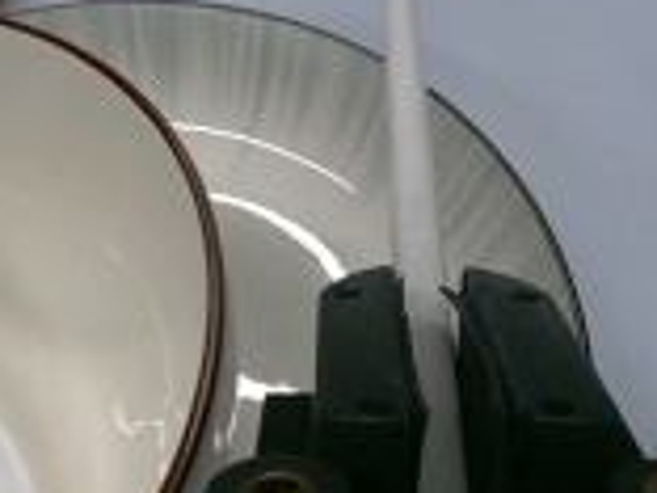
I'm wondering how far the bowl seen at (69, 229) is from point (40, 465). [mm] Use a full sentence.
In the real scene, point (40, 465) and the bowl seen at (69, 229) are separated by 40mm, point to point.
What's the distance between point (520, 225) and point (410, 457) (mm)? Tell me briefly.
Point (520, 225) and point (410, 457) are 96mm apart.
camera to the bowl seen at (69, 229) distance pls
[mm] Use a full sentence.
Looking through the camera, the bowl seen at (69, 229) is about 153mm away.
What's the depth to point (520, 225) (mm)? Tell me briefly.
The z-distance from the camera to point (520, 225) is 166mm.
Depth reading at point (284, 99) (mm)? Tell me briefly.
Point (284, 99) sits 197mm from the camera.
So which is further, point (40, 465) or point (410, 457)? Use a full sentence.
Comparing how far point (40, 465) and point (410, 457) are from the camera, the farther is point (40, 465).
